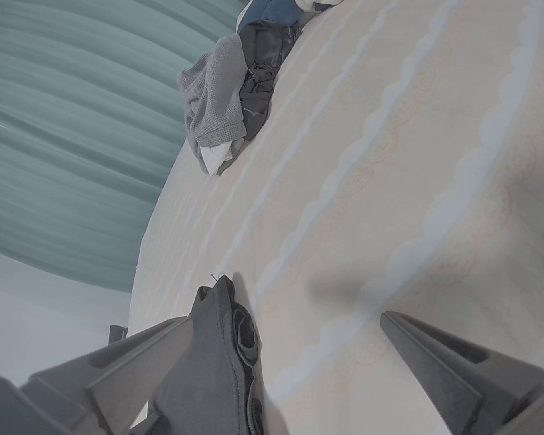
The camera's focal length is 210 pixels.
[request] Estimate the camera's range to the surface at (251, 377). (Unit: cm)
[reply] 13.7 centimeters
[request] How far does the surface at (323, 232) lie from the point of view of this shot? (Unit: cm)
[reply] 14.0 centimeters
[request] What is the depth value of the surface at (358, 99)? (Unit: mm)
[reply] 148 millimeters
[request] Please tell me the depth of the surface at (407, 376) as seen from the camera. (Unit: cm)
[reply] 6.9 centimeters
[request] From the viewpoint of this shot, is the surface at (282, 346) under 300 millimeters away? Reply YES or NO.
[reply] YES
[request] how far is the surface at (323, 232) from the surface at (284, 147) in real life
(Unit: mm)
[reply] 116 millimeters
